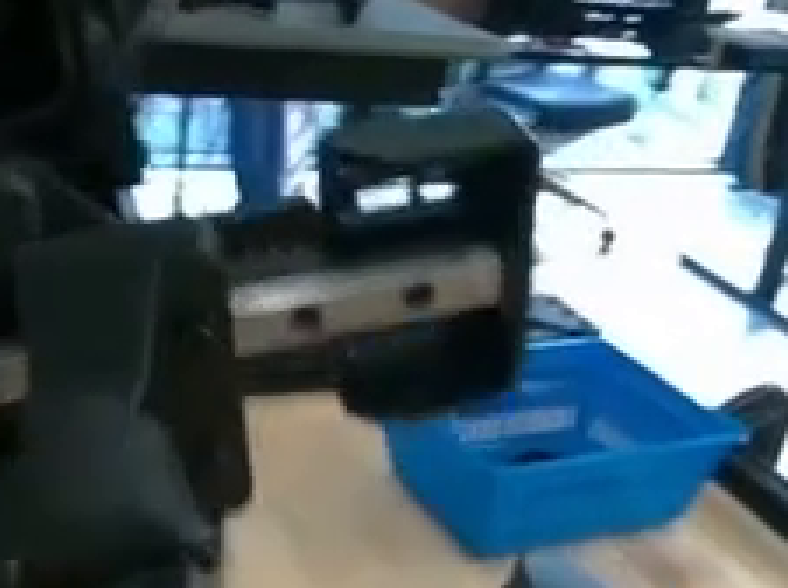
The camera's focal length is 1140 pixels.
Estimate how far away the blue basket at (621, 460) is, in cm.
56.0
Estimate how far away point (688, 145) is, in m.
3.836
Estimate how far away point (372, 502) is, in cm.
56.6
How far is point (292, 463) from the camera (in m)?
0.594
